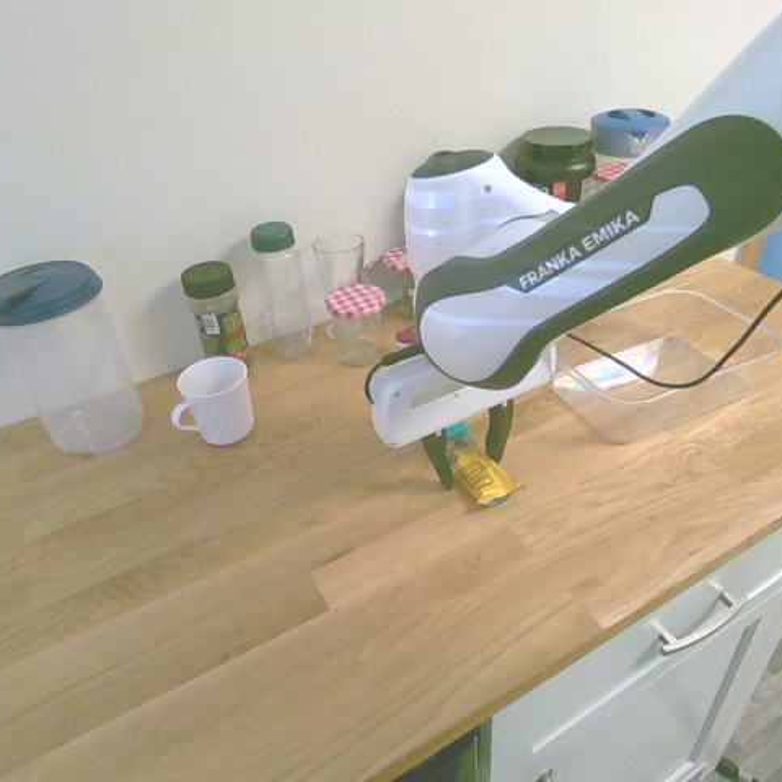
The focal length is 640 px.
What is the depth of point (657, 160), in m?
0.32
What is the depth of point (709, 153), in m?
0.30
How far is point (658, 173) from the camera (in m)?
0.32
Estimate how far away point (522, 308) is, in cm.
39.4
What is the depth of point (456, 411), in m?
0.63
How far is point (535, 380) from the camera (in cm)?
66.1
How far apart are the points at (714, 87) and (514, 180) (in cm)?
18.4
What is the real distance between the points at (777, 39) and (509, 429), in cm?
44.6
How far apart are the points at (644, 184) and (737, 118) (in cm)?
4.8
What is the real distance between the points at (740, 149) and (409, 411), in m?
0.36
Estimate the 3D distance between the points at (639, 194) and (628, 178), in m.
0.01
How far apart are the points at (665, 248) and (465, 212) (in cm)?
19.5
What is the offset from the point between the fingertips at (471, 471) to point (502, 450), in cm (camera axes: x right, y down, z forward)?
3.3, -2.5, -1.1
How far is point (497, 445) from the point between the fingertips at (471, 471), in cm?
4.3
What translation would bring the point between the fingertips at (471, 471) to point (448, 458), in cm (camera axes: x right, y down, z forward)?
-2.9, -1.9, -4.5
